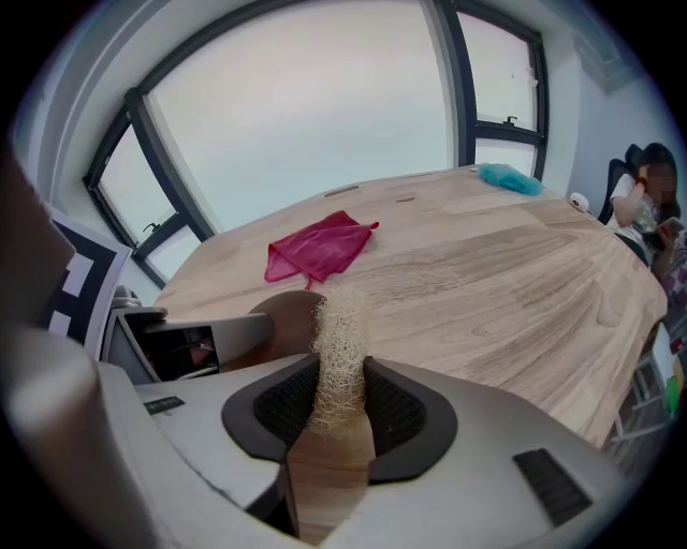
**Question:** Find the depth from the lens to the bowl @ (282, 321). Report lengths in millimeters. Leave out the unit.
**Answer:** 133

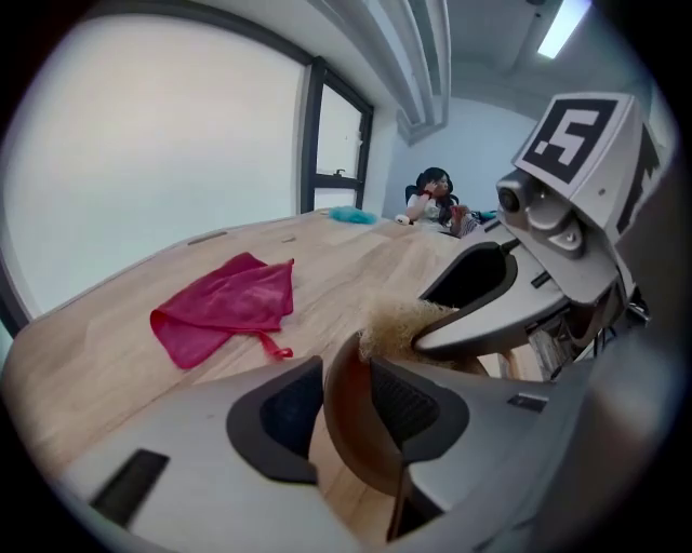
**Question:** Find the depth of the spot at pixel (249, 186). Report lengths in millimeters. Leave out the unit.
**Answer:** 734

